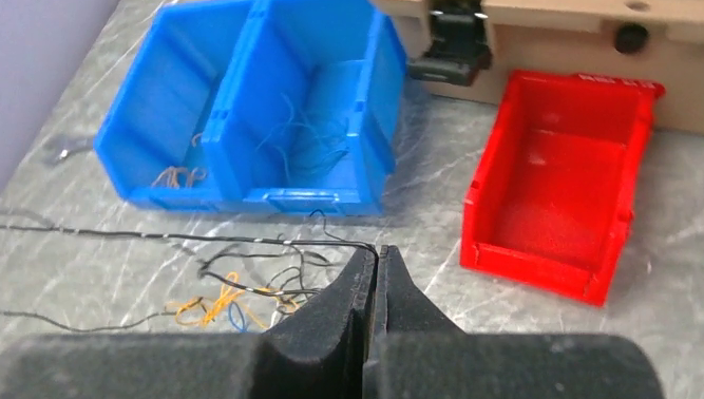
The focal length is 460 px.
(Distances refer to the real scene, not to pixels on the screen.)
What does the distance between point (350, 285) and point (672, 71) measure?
354 millimetres

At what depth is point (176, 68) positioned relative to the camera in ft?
1.97

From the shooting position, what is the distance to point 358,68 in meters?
0.58

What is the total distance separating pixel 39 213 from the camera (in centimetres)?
66.6

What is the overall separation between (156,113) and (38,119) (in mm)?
362

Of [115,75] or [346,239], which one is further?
[115,75]

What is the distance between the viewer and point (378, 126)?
430 mm

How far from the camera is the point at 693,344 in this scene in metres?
0.33

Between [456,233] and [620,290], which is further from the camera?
[456,233]

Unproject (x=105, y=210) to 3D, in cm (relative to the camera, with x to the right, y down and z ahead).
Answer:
(-31.8, 1.4, 62.4)

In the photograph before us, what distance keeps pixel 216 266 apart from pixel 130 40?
1.578 ft

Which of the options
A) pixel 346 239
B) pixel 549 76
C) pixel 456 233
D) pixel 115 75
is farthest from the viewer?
pixel 115 75

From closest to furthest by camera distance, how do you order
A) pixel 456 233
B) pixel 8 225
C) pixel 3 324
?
pixel 456 233, pixel 3 324, pixel 8 225

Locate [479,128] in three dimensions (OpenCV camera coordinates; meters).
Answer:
(0.138, -0.077, 0.482)

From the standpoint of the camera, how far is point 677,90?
1.133ft

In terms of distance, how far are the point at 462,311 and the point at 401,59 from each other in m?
0.28

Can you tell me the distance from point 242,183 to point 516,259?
0.28m

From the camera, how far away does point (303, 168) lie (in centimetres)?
53.6

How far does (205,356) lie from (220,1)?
0.59 metres

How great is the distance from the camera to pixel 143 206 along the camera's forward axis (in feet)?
1.80

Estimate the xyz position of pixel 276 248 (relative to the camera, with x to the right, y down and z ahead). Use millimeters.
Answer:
(-81, 53, 505)

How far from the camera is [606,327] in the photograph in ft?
1.17

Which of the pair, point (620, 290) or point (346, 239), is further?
point (346, 239)
